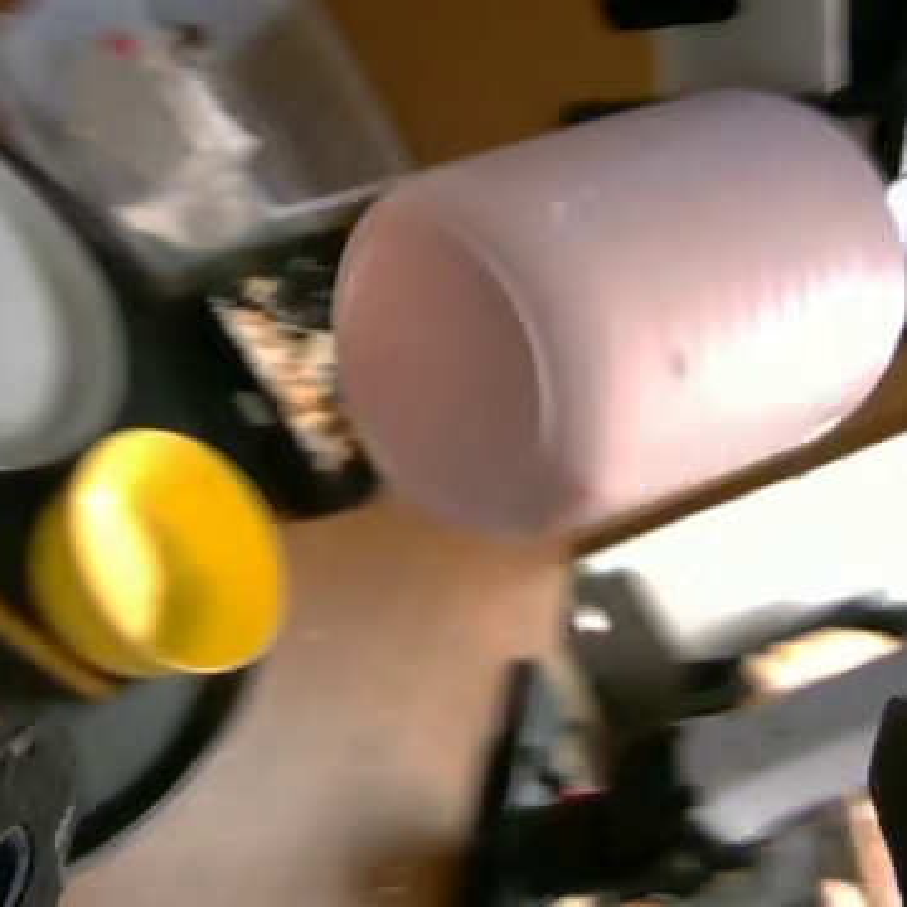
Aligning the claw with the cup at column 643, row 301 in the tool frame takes 25 mm to the right and 39 mm up.
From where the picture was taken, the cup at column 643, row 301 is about 121 mm away.
